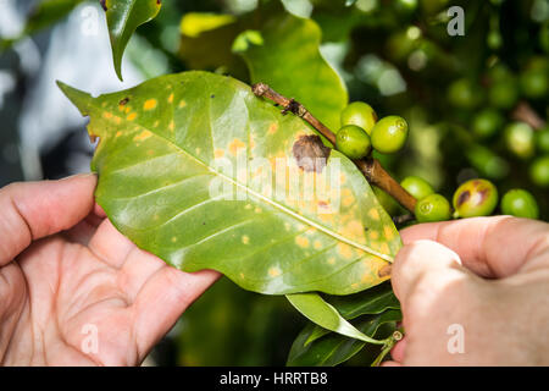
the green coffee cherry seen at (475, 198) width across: 12 millimetres
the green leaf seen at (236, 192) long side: 119 millimetres
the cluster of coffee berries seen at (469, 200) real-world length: 46 millimetres
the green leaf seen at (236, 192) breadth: 58 millimetres
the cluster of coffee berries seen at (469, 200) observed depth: 245 millimetres
